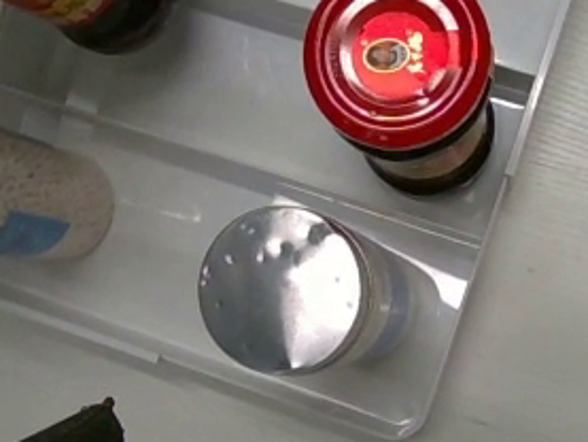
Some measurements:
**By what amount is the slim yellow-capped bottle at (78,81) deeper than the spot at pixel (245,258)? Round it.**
I can't spot any slim yellow-capped bottle.

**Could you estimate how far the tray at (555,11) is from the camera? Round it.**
42cm

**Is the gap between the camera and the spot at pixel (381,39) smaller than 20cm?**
nope

